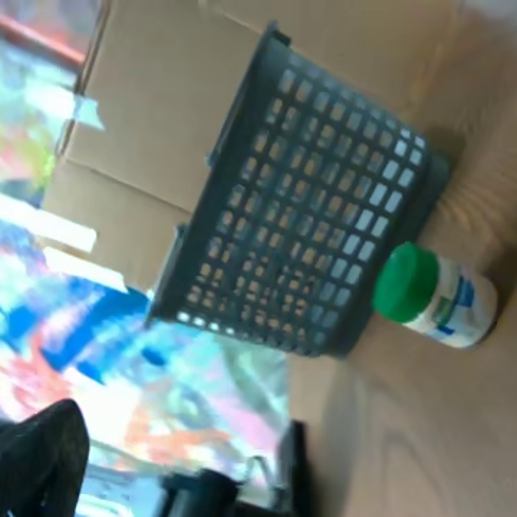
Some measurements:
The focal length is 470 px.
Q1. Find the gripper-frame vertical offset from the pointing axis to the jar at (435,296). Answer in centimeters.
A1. It's 10.7 centimeters down.

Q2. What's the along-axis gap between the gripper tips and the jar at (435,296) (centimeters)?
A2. Roughly 24.5 centimeters.

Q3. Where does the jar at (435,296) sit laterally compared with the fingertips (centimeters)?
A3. 9.7 centimeters to the right or so.

